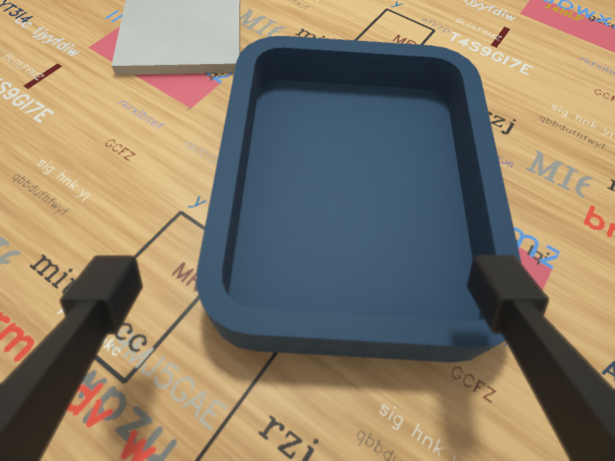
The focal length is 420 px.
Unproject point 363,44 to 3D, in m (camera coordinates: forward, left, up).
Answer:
(0.183, -0.024, 0.080)

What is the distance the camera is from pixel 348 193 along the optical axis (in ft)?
0.55

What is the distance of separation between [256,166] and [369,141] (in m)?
0.05

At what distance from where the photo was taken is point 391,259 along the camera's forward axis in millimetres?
153

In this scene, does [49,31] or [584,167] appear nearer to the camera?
[584,167]

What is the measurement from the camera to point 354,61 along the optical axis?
18.4 centimetres

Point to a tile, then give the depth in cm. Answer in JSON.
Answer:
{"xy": [178, 37], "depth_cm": 20.4}

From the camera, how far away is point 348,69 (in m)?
0.19

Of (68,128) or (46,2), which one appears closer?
(68,128)

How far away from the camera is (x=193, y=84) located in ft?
0.64

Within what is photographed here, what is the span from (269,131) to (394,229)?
0.07 meters

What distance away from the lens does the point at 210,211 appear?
0.14m

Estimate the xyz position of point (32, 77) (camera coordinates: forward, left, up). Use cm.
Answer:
(19.4, 12.6, 7.1)

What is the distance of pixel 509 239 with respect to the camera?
138mm

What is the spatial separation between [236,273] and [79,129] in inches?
3.88

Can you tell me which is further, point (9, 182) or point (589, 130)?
point (589, 130)

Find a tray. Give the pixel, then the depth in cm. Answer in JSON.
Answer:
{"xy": [354, 202], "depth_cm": 16.4}

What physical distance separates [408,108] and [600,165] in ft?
0.28

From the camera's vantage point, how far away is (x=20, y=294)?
0.473 ft
